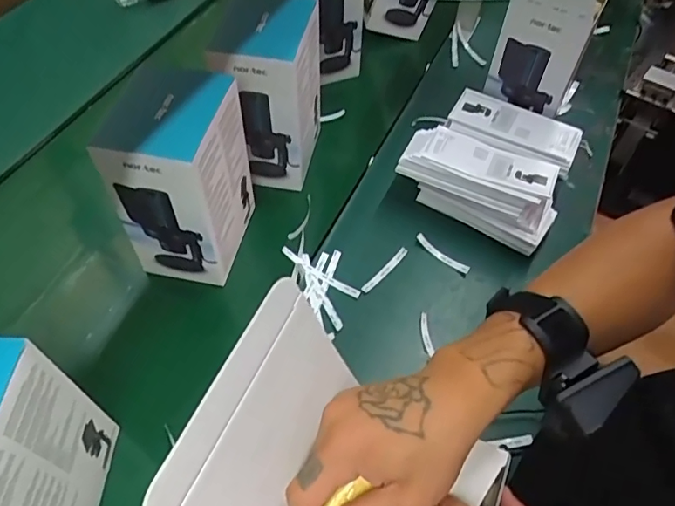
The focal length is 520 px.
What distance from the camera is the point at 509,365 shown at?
316 millimetres

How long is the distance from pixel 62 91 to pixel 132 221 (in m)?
0.628

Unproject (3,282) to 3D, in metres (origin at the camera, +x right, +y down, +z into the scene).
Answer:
(-0.706, 0.062, 1.105)

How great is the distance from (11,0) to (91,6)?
0.811 ft

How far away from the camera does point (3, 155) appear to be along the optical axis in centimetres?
103.6

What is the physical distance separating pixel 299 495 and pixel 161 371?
49.0 centimetres

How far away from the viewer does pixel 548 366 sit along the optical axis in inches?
13.02

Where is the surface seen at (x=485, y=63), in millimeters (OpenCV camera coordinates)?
(285, -365, 1009)

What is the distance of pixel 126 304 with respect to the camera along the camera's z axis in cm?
71.2

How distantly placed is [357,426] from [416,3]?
0.915 meters

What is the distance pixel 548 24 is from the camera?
2.260 ft

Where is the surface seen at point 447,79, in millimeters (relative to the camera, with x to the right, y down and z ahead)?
(226, -354, 1073)

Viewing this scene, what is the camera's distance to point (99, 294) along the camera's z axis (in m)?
0.700

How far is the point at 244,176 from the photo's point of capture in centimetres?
72.6

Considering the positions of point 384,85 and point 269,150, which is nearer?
point 269,150

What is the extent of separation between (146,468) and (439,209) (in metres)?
0.542

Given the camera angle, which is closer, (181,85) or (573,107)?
(181,85)

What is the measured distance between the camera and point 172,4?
115.8cm

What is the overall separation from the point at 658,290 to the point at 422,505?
205mm

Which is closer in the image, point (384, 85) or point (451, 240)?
point (451, 240)

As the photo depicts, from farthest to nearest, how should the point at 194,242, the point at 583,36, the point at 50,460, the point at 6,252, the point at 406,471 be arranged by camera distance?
the point at 6,252 > the point at 583,36 > the point at 194,242 > the point at 50,460 > the point at 406,471

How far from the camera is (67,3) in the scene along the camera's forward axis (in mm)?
1047

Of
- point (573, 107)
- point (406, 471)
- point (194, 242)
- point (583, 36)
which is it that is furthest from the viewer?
point (573, 107)
